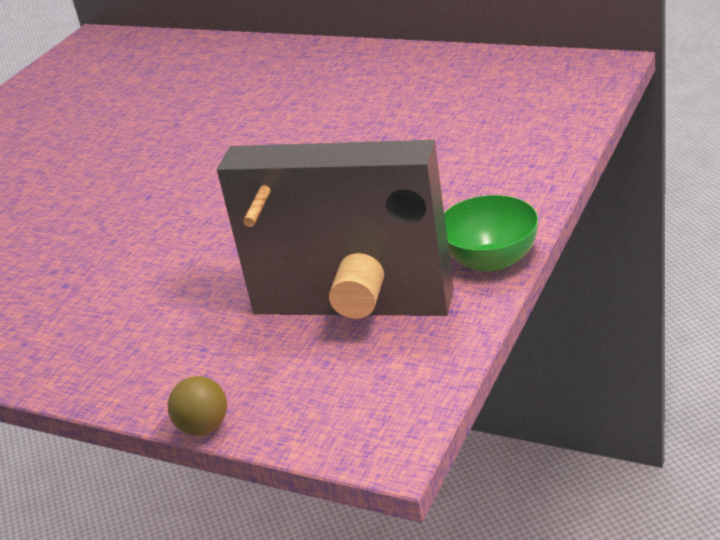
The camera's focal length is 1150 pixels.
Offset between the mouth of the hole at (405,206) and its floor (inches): 1.8 in
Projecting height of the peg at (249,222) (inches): 2.3 in
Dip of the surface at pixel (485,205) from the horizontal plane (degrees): 79 degrees
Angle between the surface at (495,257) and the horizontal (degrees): 79 degrees
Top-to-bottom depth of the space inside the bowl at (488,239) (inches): 1.8 in
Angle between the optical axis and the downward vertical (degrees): 55 degrees
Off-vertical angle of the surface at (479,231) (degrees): 45 degrees
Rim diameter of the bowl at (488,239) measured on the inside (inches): 4.2 in
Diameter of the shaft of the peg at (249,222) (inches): 0.4 in
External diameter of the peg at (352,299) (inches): 1.9 in
